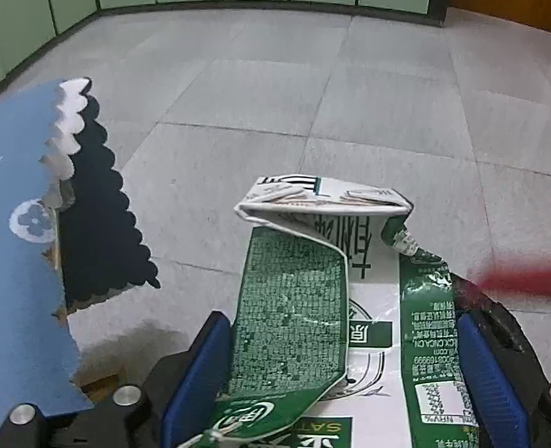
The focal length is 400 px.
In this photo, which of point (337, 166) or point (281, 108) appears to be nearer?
point (337, 166)

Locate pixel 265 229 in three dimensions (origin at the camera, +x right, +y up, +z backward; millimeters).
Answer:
(-4, -2, -138)

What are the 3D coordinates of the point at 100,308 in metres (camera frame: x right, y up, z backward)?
(-0.369, -0.173, -0.748)

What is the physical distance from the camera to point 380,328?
0.113 meters

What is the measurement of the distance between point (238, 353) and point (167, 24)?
210.2cm

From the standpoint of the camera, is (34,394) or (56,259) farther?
(56,259)

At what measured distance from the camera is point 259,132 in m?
1.107

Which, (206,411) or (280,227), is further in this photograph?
(280,227)

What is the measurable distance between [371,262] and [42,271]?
0.547ft

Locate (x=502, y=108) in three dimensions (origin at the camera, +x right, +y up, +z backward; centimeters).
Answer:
(78.4, 40.7, -116.8)

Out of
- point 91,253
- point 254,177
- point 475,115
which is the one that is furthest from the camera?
point 475,115

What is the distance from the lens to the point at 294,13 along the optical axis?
1822 millimetres

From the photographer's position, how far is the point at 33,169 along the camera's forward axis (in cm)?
23.1

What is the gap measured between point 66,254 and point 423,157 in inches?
34.74

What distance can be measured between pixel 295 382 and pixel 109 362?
683mm

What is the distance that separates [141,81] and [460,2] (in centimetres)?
194.5

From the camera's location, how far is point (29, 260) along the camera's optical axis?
181 mm

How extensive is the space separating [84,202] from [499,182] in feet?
3.140

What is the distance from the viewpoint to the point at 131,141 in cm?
112.7

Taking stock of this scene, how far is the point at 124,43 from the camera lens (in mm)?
1699

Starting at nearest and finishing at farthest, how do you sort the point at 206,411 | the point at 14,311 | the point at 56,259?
the point at 206,411
the point at 14,311
the point at 56,259

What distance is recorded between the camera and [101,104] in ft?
4.280

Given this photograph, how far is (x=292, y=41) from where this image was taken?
1.561 m
